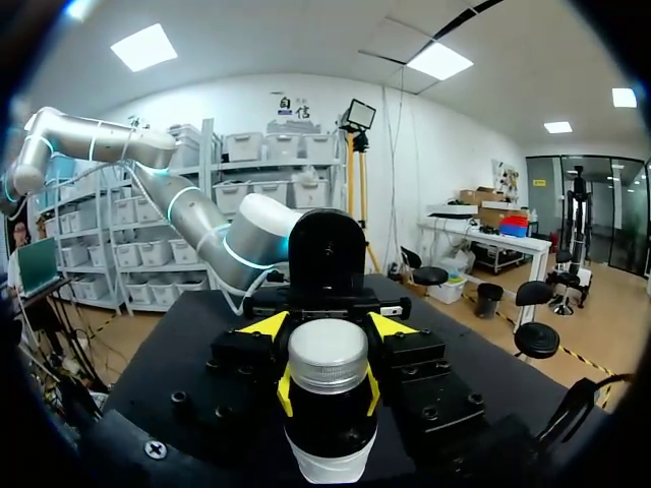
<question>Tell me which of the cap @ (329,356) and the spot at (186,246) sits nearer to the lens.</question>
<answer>cap @ (329,356)</answer>
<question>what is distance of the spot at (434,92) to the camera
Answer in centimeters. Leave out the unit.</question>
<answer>212</answer>
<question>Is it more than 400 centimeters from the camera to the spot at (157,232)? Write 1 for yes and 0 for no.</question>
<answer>0</answer>
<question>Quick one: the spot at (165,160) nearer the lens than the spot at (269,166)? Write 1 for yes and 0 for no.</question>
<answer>1</answer>
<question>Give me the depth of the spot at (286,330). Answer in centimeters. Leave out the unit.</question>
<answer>12</answer>
